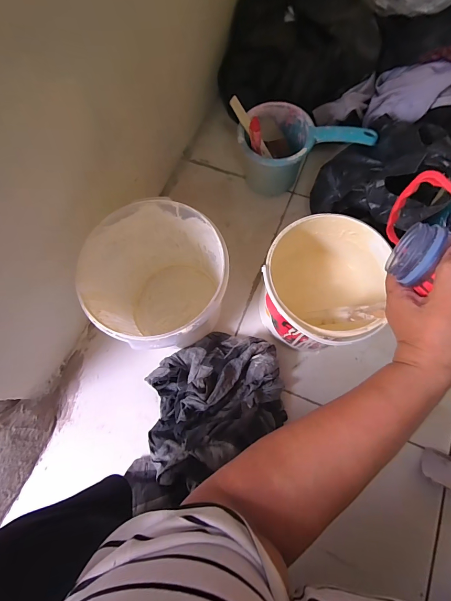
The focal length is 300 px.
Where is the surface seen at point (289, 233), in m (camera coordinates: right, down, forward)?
(0.110, -0.115, 0.526)

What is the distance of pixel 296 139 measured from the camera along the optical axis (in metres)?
0.609

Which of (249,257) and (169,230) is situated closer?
(169,230)

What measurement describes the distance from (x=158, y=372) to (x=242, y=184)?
43.5 centimetres

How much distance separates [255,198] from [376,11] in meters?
0.381

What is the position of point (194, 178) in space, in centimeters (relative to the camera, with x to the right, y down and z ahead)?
(-6.8, -26.9, 66.8)

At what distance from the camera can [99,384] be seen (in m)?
0.546

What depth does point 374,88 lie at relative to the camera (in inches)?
23.56

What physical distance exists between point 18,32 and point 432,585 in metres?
0.920

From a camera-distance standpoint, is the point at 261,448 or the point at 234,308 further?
the point at 234,308

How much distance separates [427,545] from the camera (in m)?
0.459

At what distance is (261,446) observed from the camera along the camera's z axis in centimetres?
26.4

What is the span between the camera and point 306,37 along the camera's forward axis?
0.560m

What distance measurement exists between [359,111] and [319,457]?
63.8 centimetres

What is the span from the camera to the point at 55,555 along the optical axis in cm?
28.8

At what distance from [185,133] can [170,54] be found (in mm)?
137

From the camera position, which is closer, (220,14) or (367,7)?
(367,7)

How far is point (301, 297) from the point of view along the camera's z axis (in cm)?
53.9

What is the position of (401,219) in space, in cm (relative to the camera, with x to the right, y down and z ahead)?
(24.8, -11.4, 43.2)

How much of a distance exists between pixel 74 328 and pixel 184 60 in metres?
0.557

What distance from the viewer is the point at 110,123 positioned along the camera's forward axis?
50.5cm

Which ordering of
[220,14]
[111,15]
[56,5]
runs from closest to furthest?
[56,5], [111,15], [220,14]

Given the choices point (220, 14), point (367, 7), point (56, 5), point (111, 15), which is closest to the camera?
point (56, 5)
